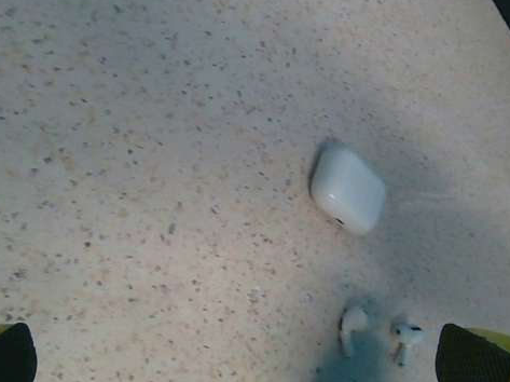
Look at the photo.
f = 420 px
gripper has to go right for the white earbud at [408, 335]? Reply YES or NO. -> YES
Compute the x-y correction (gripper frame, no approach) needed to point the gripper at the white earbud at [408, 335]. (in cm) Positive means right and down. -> [12.7, 15.9]
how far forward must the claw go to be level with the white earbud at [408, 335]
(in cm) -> 16.1
